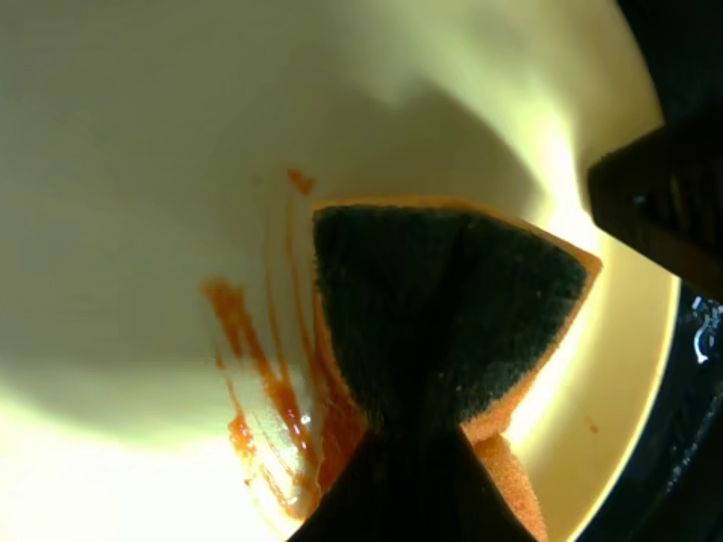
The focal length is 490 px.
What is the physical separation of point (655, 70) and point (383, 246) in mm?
108

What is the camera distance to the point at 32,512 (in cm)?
11.0

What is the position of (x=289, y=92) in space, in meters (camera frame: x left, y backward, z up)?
(0.014, -0.103, 0.037)

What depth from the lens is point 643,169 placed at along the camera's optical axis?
9.0cm

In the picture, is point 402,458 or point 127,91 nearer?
point 402,458

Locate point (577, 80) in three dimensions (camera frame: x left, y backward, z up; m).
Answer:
(-0.048, -0.103, 0.042)

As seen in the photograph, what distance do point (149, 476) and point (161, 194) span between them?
0.06 m

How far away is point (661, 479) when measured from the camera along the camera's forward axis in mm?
169

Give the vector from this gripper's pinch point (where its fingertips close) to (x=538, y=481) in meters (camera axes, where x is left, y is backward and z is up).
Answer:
(-0.041, -0.039, -0.026)

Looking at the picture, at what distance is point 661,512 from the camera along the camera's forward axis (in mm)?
172

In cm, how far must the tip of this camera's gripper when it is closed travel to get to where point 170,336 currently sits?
5.5

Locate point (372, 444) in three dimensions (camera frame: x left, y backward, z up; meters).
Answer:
(-0.002, -0.080, -0.028)

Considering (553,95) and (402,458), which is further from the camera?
(553,95)

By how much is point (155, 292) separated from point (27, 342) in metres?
0.03

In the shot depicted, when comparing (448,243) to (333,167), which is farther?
(333,167)

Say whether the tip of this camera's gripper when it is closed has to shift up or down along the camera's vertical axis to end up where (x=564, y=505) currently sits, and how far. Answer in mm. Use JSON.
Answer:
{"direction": "down", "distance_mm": 33}

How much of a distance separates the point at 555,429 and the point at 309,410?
7.1 cm

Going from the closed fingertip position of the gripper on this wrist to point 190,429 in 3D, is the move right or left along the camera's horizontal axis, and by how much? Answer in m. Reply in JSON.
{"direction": "left", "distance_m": 0.047}

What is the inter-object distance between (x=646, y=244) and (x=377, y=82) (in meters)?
0.07

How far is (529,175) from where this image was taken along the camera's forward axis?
0.11m

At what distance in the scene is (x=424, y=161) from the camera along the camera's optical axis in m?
0.11

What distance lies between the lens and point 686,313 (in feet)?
0.51

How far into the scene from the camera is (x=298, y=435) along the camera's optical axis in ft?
0.38

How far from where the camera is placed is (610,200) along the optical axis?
0.10 meters
